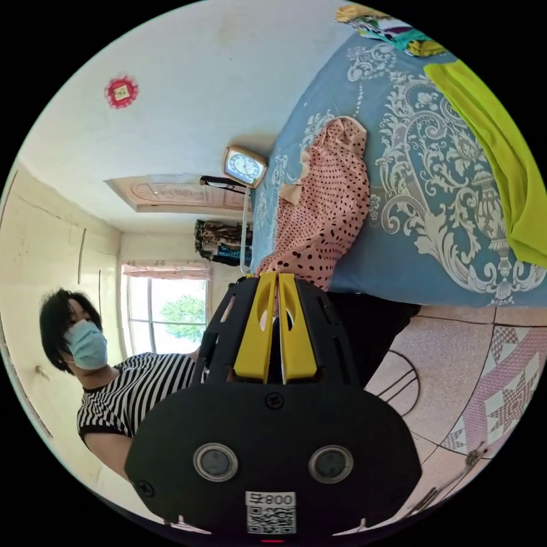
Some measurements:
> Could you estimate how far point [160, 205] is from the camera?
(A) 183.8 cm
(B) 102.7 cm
(A) 183.8 cm
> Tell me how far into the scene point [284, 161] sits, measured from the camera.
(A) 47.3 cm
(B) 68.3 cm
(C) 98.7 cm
(B) 68.3 cm
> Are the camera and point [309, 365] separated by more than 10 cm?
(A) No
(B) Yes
(A) No
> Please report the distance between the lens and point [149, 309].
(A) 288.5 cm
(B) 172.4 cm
(A) 288.5 cm
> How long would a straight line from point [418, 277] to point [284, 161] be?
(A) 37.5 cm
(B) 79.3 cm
(B) 79.3 cm
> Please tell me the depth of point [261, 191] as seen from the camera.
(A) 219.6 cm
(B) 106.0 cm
(B) 106.0 cm
